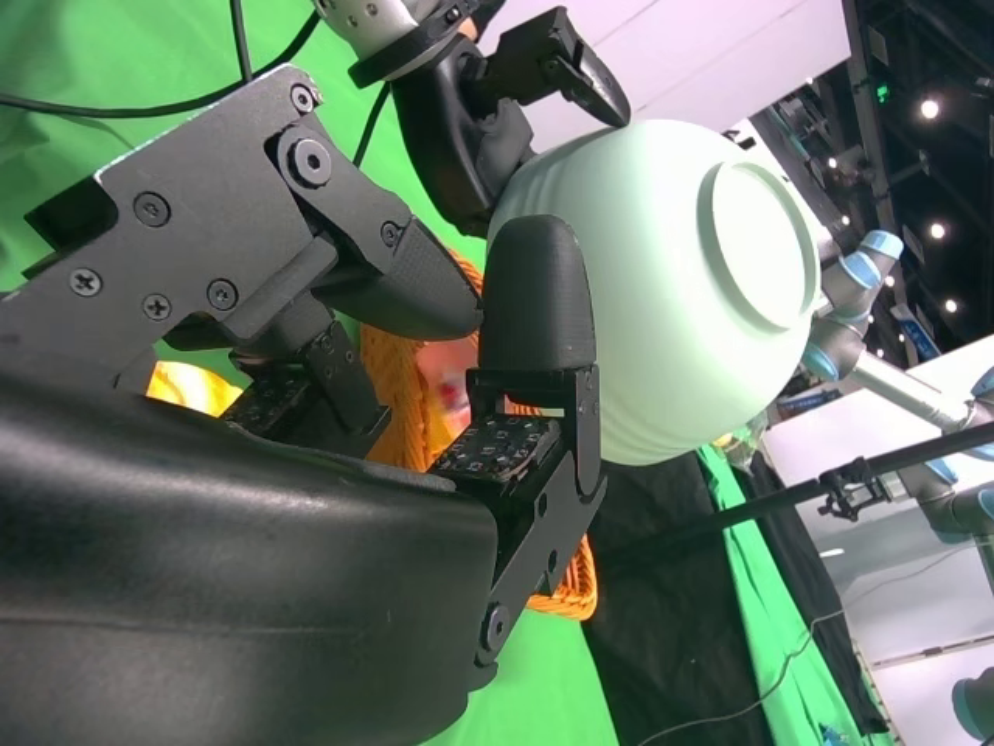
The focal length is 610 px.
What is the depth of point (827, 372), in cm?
156.0
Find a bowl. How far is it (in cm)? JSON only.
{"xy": [684, 278], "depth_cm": 27.0}
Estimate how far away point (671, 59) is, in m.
2.543
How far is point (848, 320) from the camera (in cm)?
126.4
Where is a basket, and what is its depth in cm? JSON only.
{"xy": [412, 379], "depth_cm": 37.2}
